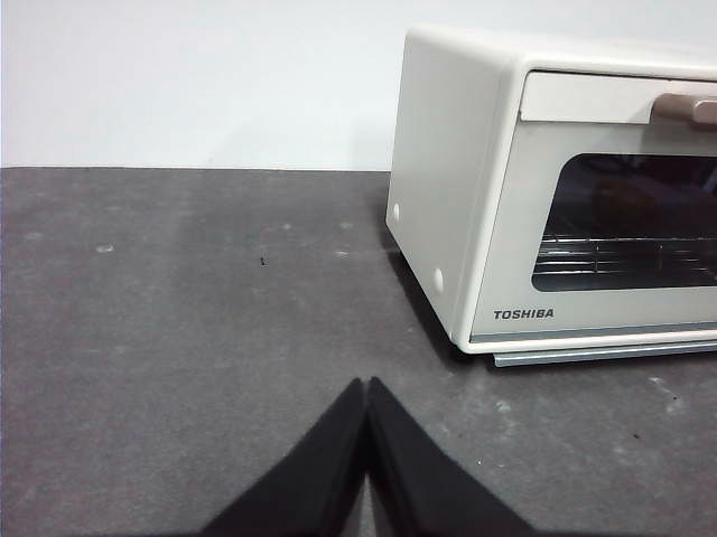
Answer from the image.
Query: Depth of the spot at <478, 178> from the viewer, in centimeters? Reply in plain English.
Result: The estimated depth of the spot at <478, 178> from the camera is 28.8 cm.
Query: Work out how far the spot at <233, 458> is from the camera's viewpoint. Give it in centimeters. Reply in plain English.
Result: Relative to the camera, the spot at <233, 458> sits at a depth of 27.8 cm.
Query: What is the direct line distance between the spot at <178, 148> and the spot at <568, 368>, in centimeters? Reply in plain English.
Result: The segment joining the spot at <178, 148> and the spot at <568, 368> has a length of 57.0 cm.
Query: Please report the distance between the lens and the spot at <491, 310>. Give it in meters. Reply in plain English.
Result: The camera is separated from the spot at <491, 310> by 0.321 m.
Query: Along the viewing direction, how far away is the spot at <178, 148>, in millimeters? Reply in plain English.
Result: The estimated depth of the spot at <178, 148> from the camera is 696 mm.
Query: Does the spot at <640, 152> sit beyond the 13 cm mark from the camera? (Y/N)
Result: Y
